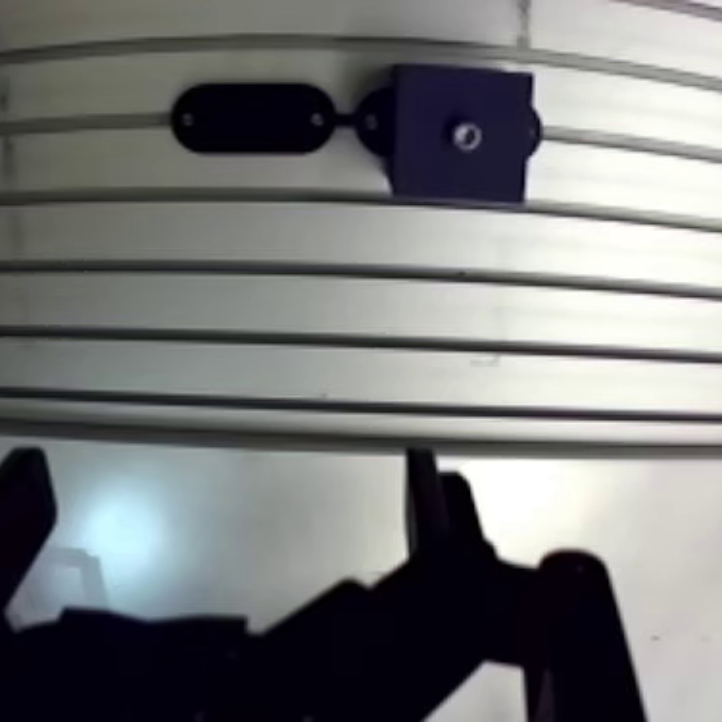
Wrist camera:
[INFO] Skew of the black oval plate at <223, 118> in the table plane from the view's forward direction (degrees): 88
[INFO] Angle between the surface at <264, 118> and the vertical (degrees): 73
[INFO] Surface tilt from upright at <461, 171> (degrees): 88
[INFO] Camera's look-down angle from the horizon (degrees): 70
